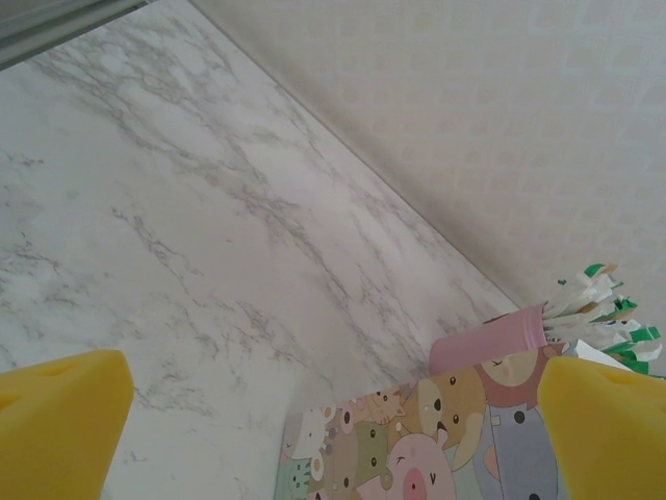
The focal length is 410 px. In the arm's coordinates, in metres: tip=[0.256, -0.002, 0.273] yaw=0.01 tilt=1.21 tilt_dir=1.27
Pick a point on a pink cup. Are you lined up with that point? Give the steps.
Pink cup: pixel (516, 332)
Spot straight below the gripper: (88, 463)
Offset right in the image ≈ 0.362 m
Offset up in the image ≈ 0.148 m
Image right, in the arm's axes = (cos(yaw), sin(yaw)) = (cos(0.01), sin(0.01)) = (1.000, 0.010)
Image up, in the arm's axes = (-sin(yaw), cos(yaw)) = (-0.010, 1.000)
Move = offset right · image right + offset up · image up = 0.362 · (1.000, 0.010) + 0.148 · (-0.010, 1.000) = (0.361, 0.152) m
Target = tip + move = (0.256, -0.002) + (0.361, 0.152) = (0.617, 0.150) m
Distance to move = √(0.361² + 0.152²) = 0.392 m
Lined up (within 0.02 m)? 0.392 ≥ 0.02, so no
